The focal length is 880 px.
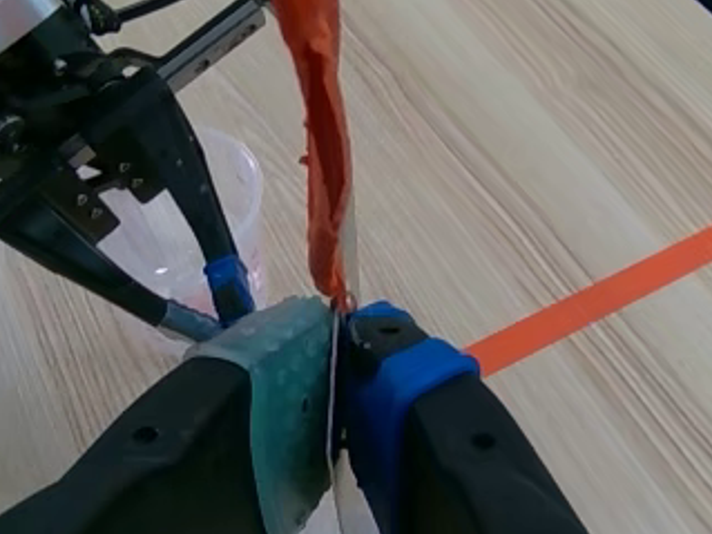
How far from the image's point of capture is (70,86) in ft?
0.935

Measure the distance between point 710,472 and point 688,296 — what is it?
99mm

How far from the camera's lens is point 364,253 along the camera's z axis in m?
0.484

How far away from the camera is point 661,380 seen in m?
0.422

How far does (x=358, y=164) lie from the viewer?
521 millimetres

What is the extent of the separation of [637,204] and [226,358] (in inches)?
16.70

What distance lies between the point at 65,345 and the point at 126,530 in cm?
40.9

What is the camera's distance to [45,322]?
0.474m

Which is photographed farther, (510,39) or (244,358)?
(510,39)

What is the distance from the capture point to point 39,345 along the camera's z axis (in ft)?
1.531

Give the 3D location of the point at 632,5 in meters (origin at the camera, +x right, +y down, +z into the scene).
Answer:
(0.186, -0.175, 0.583)

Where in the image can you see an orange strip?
(302,10)

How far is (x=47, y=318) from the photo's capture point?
47.6 cm

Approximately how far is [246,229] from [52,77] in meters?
0.136

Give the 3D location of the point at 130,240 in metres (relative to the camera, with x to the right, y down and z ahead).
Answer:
(-0.113, -0.013, 0.451)

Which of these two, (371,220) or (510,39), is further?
(510,39)

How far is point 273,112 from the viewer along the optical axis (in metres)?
0.552
